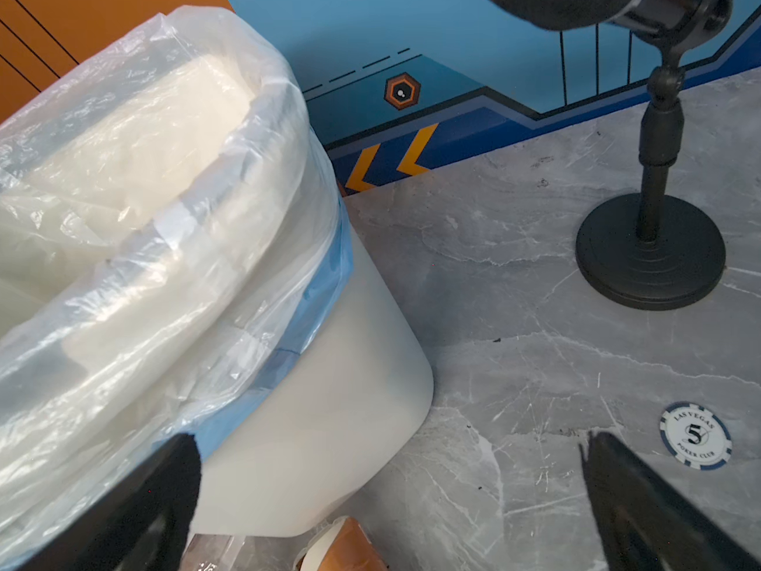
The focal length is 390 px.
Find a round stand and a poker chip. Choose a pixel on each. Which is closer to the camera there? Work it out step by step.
Round stand: at (658, 274), depth ≈ 33.2 cm
Poker chip: at (693, 432), depth ≈ 27.4 cm
Comparison: 27.4 < 33.2
Closer: poker chip
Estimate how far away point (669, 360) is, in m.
0.306
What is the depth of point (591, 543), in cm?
26.2
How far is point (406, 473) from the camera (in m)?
0.330
